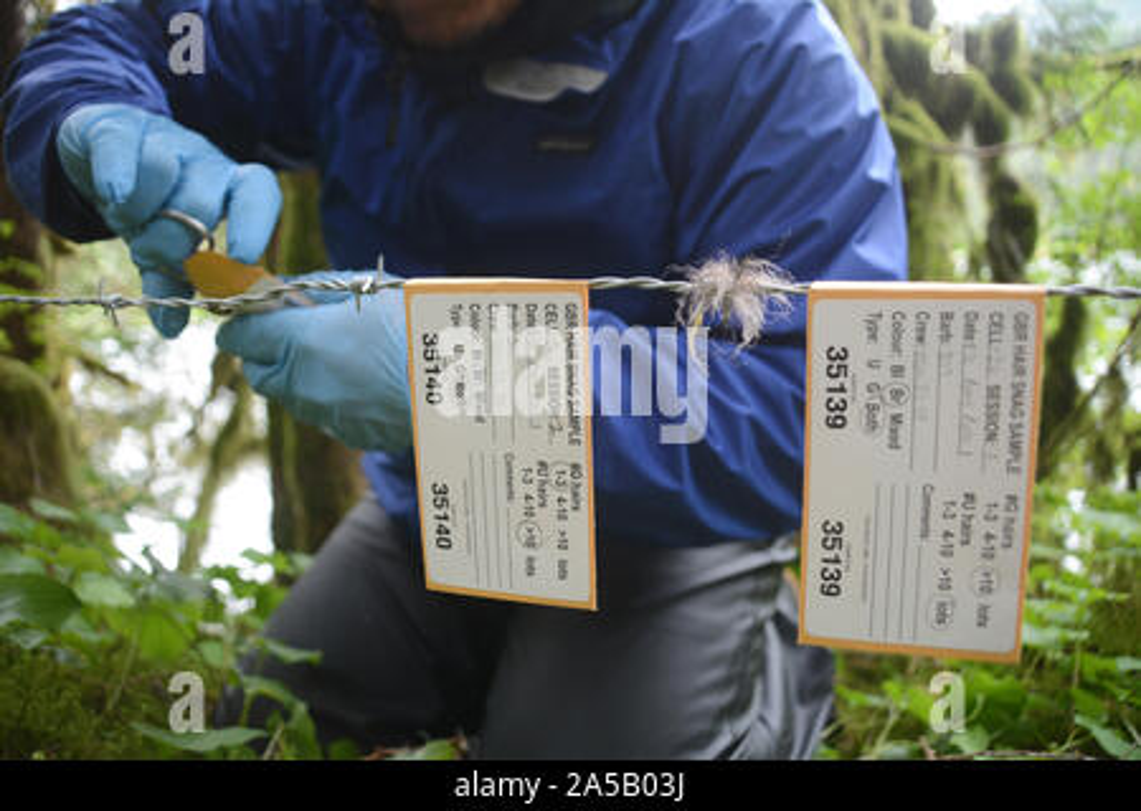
What does the paper tag at (919, 467) measure across?
=> 9.3 centimeters.
In the real world, how long is the paper tag at (919, 467)?
=> 15.1 centimeters.
As seen in the photo, which lies farther from the camera: the blue nitrile glove at (158, 181) or the paper tag at (919, 467)?
=> The blue nitrile glove.
